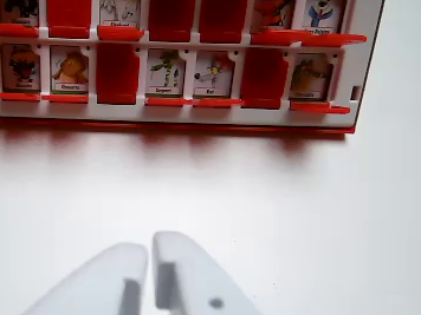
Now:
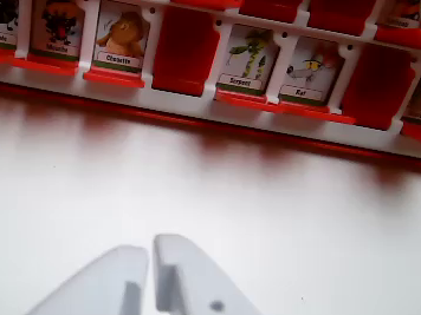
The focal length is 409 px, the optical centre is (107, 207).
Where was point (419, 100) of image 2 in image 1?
[300, 84]
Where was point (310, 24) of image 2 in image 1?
[202, 40]
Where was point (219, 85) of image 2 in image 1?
[147, 94]
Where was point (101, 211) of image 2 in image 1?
[71, 200]
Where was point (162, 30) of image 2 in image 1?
[97, 60]
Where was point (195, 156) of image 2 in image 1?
[140, 150]
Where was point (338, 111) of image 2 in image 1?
[239, 100]
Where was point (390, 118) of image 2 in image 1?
[279, 99]
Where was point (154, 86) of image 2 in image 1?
[99, 102]
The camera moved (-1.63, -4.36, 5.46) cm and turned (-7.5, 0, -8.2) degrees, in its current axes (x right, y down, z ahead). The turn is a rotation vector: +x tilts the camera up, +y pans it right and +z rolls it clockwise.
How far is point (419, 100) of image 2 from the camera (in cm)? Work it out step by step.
In image 1: (300, 84)
Lens distortion: small
Without the rotation = (300, 84) rotated by (7.5, 0, 8.2) degrees = (329, 54)
Disparity in x = 329 - 419 = -90 px
Pixels from centre = 329 - 107 = 222 px
Depth = (focal length * move right - pixels from centre * move ahead) / disparity = (409 * (-1.63) - 222 * 5.46) / (-90) = (-666.67 - 1212.12) / (-90) = -1878.79 / (-90) = 20.9 cm
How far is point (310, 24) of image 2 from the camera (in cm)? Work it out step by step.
In image 1: (202, 40)
Lens distortion: small
Without the rotation = (202, 40) rotated by (7.5, 0, 8.2) degrees = (236, -9)
Disparity in x = 236 - 310 = -74 px
Pixels from centre = 236 - 107 = 129 px
Depth = (focal length * move right - pixels from centre * move ahead) / disparity = (409 * (-1.63) - 129 * 5.46) / (-74) = (-666.67 - 704.34) / (-74) = -1371.01 / (-74) = 18.5 cm
